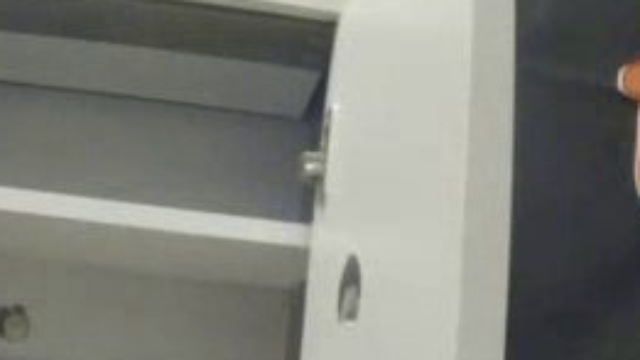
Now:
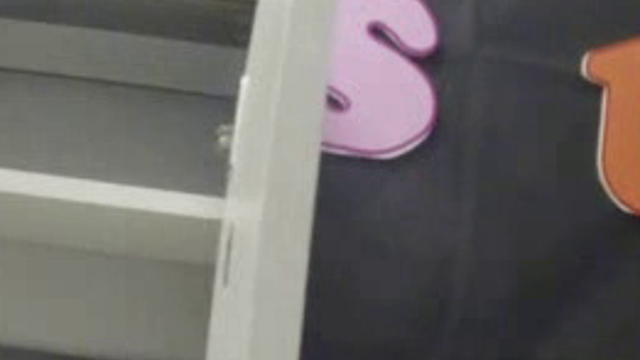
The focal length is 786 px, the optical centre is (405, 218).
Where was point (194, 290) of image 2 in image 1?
[263, 312]
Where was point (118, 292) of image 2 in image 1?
[173, 315]
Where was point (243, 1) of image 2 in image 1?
[320, 22]
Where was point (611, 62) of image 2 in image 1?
out of view
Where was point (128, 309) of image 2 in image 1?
[183, 332]
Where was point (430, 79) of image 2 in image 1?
hidden
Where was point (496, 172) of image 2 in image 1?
[537, 187]
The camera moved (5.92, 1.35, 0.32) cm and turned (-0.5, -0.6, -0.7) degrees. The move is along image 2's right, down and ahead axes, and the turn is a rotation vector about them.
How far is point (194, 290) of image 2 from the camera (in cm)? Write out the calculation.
In image 1: (263, 312)
Lens distortion: too large to triangulate
Depth by eye ≈ 74.0 cm
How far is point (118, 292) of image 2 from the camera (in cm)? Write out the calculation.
In image 1: (173, 315)
Lens distortion: too large to triangulate
Depth by eye ≈ 71.7 cm
